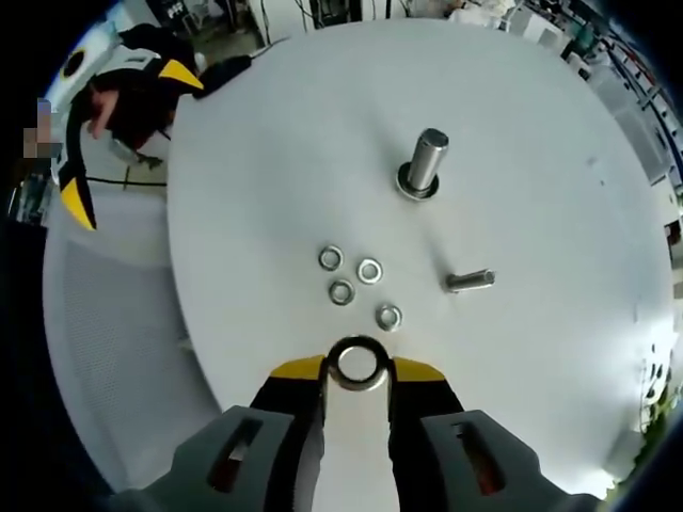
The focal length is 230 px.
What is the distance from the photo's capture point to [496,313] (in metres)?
0.16

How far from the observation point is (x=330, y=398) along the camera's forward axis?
15.7 centimetres

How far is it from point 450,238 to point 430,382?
4.90 inches

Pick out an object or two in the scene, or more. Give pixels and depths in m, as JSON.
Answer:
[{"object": "large bolt", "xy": [425, 162], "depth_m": 0.129}, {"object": "large washer", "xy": [360, 338], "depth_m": 0.130}]

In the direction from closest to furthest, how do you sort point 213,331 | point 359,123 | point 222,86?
1. point 213,331
2. point 359,123
3. point 222,86

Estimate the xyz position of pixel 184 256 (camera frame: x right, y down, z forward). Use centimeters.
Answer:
(-16.8, -0.5, 18.7)

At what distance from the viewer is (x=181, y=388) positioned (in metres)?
0.17

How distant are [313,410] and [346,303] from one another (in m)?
0.11

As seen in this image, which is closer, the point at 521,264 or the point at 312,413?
the point at 312,413

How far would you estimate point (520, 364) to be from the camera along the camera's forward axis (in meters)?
0.15

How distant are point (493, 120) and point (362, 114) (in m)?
0.16

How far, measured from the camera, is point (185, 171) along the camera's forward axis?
207 millimetres

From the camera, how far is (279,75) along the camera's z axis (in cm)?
22.4

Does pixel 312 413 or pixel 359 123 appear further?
pixel 359 123

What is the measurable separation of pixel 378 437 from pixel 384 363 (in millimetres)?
92

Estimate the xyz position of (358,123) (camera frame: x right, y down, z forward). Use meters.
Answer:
(0.009, -0.138, 0.196)

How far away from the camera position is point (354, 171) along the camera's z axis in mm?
186

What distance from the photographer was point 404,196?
17.9cm
